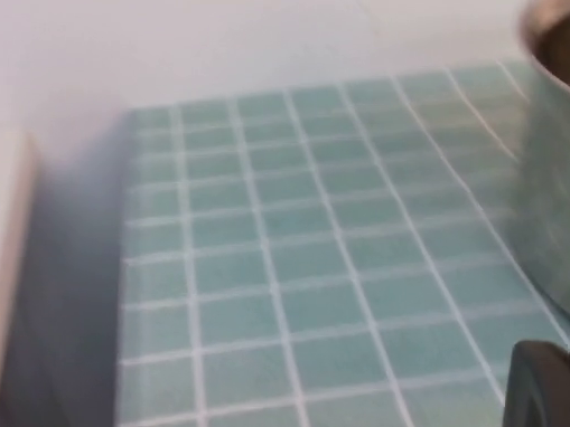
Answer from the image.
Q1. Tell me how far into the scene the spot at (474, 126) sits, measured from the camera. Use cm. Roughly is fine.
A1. About 54 centimeters

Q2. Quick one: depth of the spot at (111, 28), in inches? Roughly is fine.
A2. About 22 inches

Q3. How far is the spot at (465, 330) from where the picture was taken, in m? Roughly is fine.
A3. About 0.37 meters

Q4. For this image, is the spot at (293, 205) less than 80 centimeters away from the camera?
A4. Yes

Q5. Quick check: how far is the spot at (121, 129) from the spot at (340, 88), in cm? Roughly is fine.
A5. About 20 centimeters

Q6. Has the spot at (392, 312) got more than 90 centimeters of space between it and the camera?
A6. No

